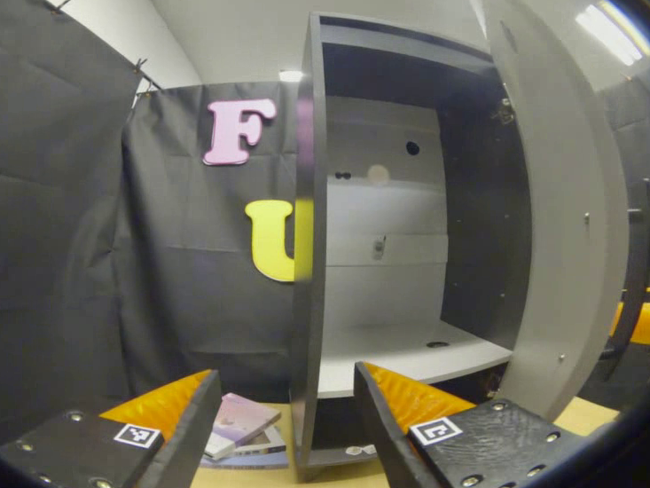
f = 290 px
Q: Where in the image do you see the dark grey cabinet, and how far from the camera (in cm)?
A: [322, 253], 34.4 cm
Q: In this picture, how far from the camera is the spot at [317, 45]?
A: Close to 34.4 cm.
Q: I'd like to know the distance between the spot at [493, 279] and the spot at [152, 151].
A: roughly 120.6 cm
